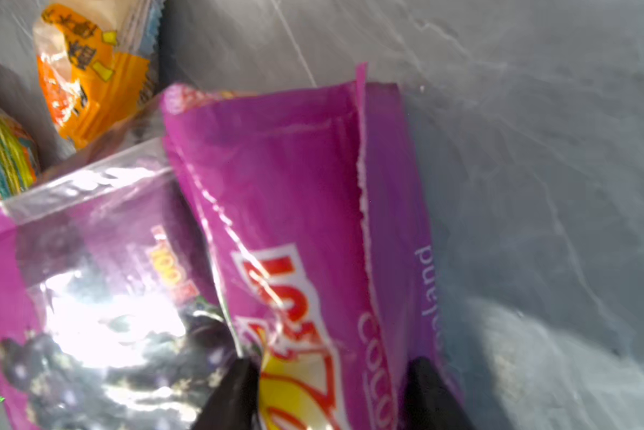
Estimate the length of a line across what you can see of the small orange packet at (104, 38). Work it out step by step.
Actual span: about 4.1 cm
Edge pixels: (34, 24), (155, 49)
Span in the image = sqrt((155 - 34)^2 + (49 - 24)^2) = 124 px
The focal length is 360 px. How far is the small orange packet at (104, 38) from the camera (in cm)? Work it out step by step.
Depth = focal length * actual span / span in the image = 360 * 4.1 / 124 = 11.9 cm
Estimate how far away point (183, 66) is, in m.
0.148
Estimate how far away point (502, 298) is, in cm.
10.8
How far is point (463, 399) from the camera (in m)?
0.119
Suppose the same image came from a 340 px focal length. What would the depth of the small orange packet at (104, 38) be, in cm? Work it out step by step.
Depth = focal length * actual span / span in the image = 340 * 4.1 / 124 = 11.2 cm
